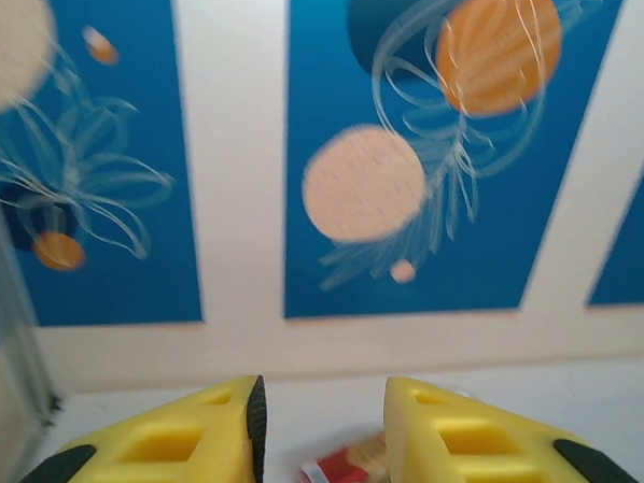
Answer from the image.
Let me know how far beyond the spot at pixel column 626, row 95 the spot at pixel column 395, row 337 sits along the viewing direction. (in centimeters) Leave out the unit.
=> 15.9
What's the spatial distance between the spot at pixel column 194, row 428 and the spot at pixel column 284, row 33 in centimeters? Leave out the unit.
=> 49.4
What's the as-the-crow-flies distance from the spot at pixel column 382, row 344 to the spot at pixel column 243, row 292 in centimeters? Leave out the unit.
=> 26.4
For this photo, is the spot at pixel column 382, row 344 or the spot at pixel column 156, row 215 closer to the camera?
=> spot at pixel column 156, row 215
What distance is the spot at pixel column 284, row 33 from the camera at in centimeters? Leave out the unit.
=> 48.4
